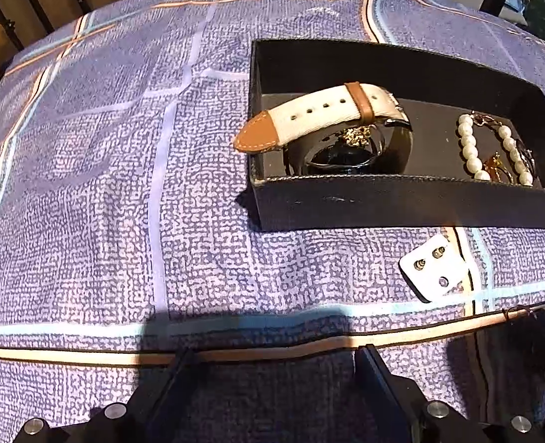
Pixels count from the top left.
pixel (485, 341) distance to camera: 11.1 cm
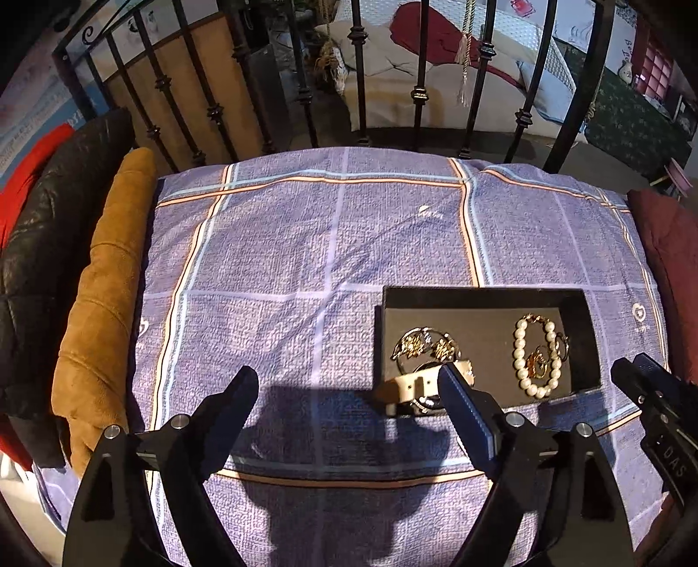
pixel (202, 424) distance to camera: 6.9 cm
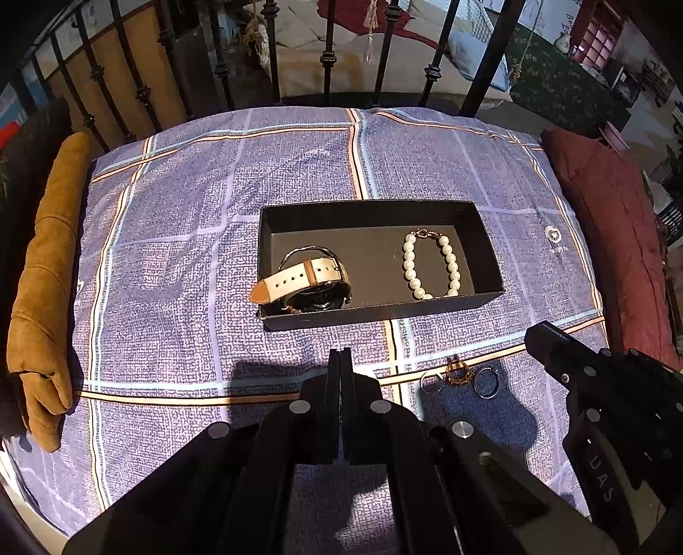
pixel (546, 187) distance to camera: 29.0 cm
